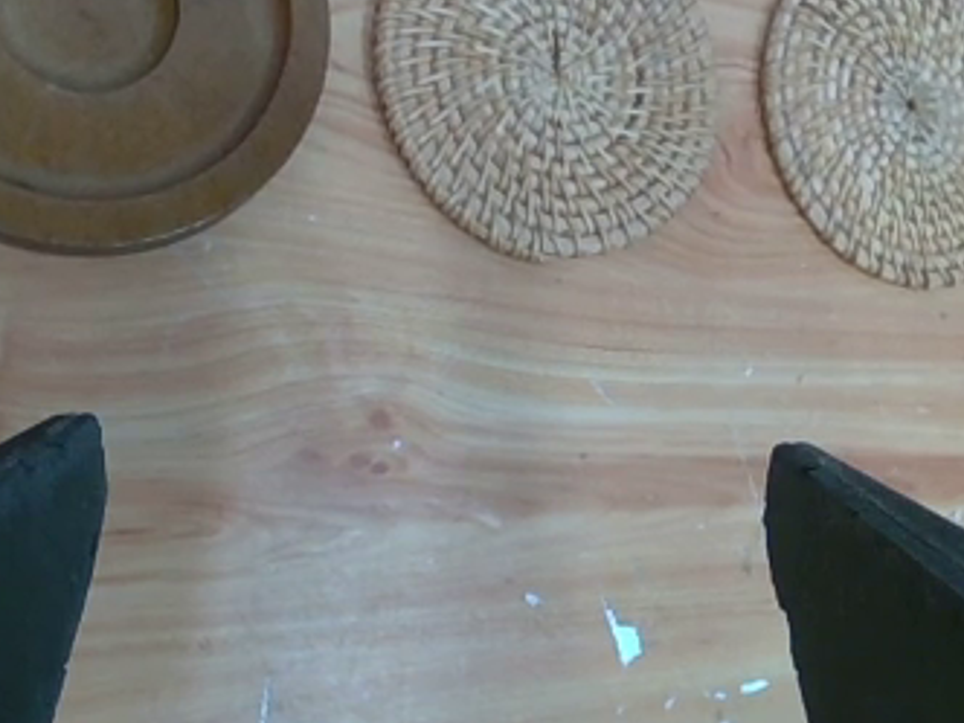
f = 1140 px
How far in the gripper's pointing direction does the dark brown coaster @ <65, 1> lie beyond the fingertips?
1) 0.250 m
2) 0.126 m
2)

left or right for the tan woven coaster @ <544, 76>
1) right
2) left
1)

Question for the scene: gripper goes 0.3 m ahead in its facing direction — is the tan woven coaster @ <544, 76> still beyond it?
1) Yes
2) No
2)

